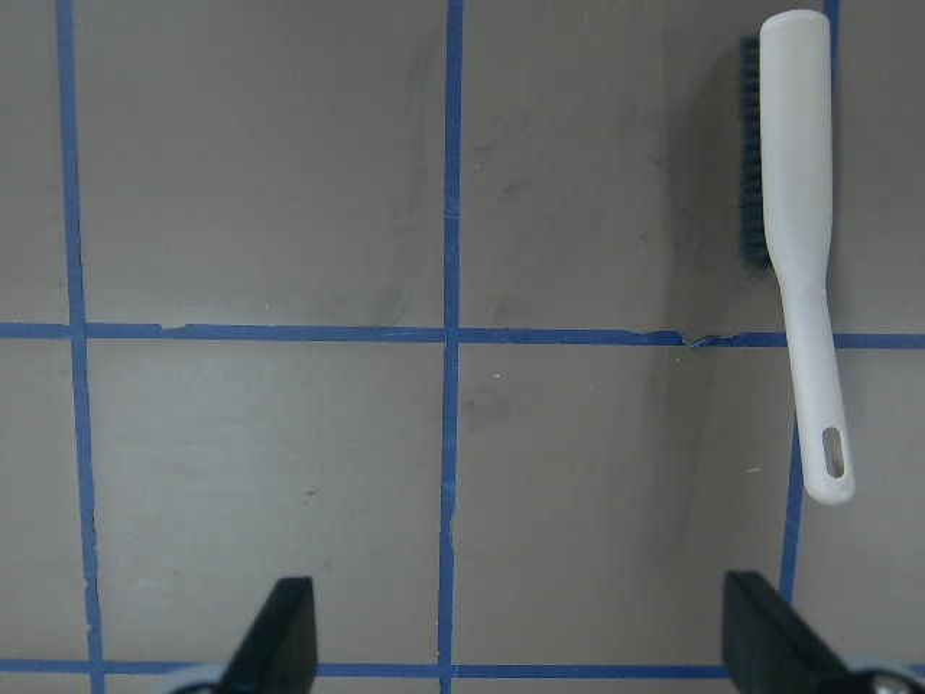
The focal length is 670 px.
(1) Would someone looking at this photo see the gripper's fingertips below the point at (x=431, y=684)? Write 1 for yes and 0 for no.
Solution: 0
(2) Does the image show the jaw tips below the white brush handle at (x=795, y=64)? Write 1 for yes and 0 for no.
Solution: 1
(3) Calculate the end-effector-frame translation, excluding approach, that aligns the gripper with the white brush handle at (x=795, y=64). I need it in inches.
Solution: 6.7 to the right; 7.7 up
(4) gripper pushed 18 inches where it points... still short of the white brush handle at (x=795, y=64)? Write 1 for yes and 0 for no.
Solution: 0
